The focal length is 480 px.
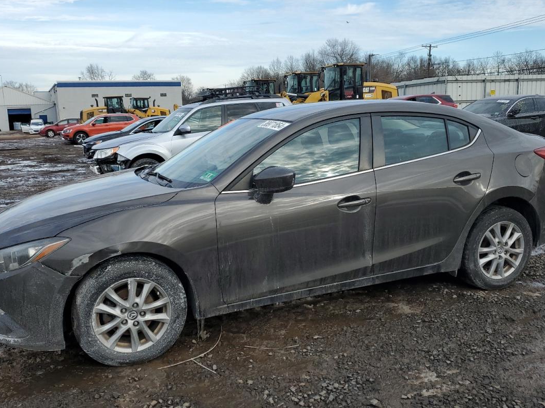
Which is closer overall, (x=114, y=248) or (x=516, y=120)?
(x=114, y=248)

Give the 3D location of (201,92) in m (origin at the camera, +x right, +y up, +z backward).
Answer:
(-2.66, 4.21, -17.98)

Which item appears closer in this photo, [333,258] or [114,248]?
[114,248]

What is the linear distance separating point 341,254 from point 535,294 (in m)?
1.88

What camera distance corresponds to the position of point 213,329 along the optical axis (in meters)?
3.60

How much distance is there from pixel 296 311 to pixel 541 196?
2.35 meters

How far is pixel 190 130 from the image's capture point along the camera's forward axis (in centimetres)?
977

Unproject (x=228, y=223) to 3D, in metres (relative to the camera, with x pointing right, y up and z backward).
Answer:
(-0.29, -0.13, -3.18)

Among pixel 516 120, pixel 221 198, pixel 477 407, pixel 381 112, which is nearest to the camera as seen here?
pixel 477 407

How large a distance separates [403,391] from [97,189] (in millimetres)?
2539

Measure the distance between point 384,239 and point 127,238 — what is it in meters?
1.88

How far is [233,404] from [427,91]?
113ft

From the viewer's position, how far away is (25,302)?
2856 mm

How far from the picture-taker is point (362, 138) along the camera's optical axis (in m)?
3.70

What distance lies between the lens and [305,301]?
408 centimetres

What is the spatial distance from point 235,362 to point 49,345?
117 cm

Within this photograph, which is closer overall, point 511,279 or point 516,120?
point 511,279

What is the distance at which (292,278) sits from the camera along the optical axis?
3.41m

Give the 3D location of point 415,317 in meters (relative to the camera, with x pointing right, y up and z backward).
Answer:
(1.10, -0.88, -3.74)

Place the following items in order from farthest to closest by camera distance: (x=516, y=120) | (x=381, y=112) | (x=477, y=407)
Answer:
(x=516, y=120) > (x=381, y=112) > (x=477, y=407)

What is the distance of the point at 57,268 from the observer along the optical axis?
2.84 meters

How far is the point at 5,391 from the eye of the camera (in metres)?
2.87

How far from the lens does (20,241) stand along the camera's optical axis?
2.90m
